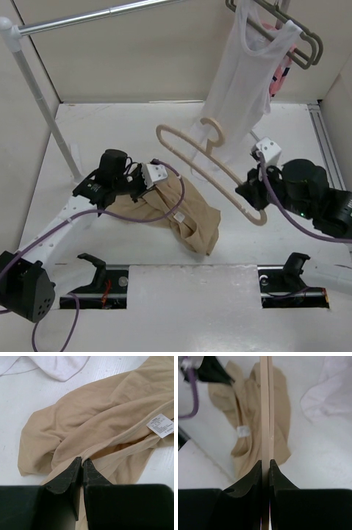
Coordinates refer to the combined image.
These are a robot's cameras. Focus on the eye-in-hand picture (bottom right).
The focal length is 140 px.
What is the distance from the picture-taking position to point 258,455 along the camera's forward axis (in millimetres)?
420

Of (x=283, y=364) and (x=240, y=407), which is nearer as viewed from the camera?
(x=240, y=407)

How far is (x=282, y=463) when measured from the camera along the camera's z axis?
0.43 m

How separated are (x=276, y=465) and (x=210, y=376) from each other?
0.28 meters

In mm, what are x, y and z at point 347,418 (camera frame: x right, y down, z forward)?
(261, -77, 441)

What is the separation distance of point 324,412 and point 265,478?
0.42 metres

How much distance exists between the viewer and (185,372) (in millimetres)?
272

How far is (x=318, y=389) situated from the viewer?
0.45 m

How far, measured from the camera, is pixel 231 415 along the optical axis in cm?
49.3

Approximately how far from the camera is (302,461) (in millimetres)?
434

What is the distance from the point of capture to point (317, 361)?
500 mm

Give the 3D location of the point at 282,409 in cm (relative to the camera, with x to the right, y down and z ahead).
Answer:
(5.8, -10.7, 45.8)

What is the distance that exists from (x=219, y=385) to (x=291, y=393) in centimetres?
25.4

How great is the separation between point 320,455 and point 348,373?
0.827 ft

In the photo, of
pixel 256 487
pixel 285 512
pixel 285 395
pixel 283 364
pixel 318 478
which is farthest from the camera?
pixel 283 364

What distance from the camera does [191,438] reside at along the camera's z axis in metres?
0.51

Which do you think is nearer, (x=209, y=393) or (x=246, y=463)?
(x=246, y=463)
